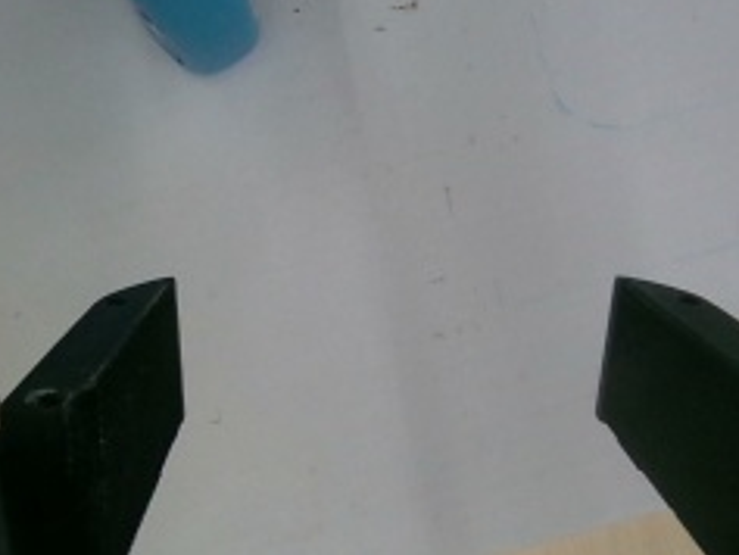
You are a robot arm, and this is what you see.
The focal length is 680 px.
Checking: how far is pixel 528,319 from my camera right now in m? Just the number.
0.342
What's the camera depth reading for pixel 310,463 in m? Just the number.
0.332
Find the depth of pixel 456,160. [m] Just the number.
0.337
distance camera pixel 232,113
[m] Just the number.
0.325
